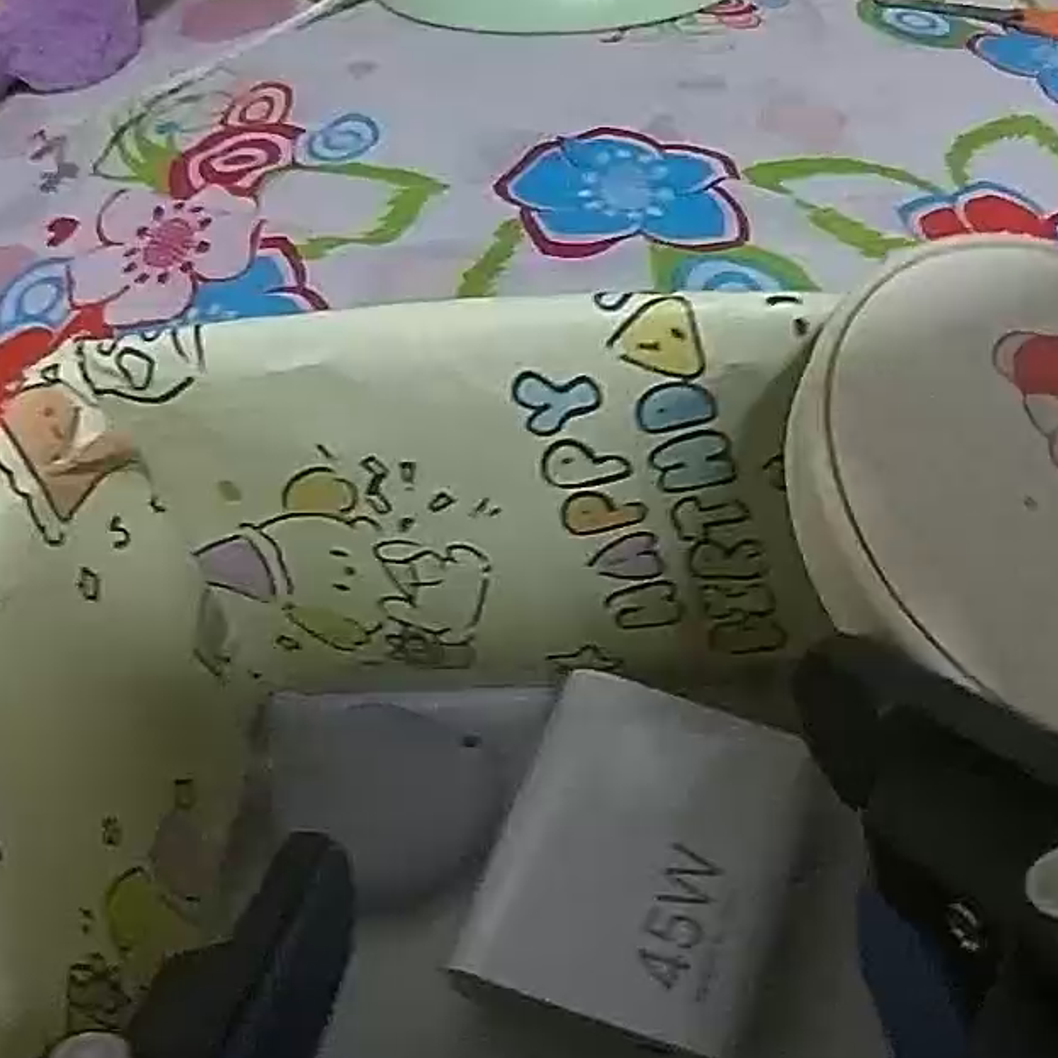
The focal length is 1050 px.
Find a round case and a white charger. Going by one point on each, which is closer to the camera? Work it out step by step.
Round case: pixel (1043, 483), depth ≈ 10.6 cm
White charger: pixel (647, 851), depth ≈ 15.5 cm
Compare the depths: 10.6 < 15.5
Answer: round case
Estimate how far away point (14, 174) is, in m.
0.337
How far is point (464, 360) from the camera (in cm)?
13.2
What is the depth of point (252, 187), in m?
0.316
